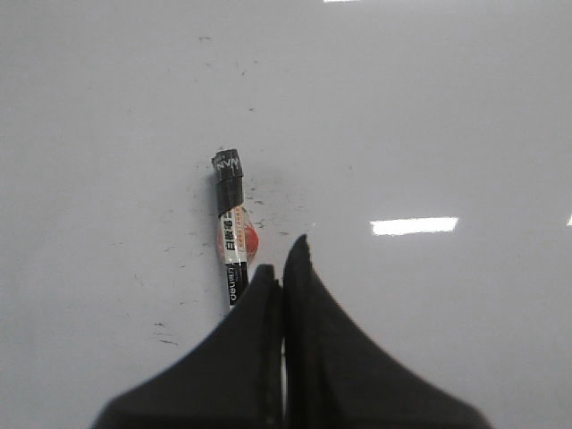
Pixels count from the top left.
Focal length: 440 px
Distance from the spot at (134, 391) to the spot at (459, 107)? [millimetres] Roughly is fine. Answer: 341
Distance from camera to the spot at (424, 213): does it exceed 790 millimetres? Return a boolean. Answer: False
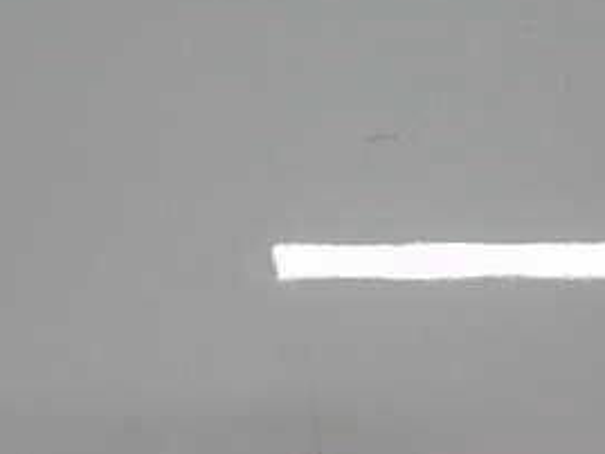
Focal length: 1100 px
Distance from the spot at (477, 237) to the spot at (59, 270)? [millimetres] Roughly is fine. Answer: 118
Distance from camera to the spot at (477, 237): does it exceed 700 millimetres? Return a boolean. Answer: False
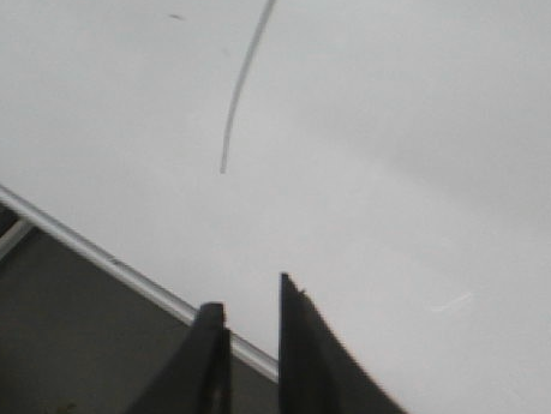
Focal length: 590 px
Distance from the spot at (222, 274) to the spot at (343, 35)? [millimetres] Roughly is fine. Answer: 183
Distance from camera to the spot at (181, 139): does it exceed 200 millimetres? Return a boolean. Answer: True
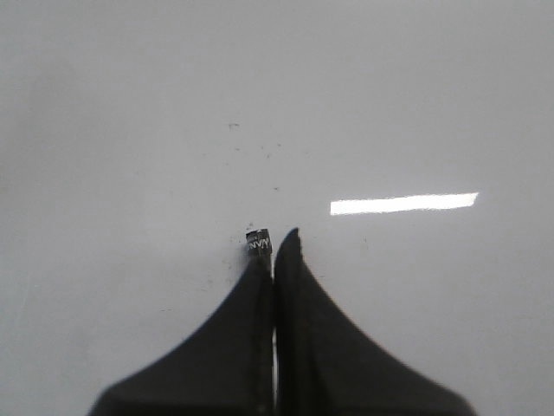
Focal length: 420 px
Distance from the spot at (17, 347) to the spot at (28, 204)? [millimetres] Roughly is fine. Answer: 125
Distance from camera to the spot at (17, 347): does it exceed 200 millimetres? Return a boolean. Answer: True
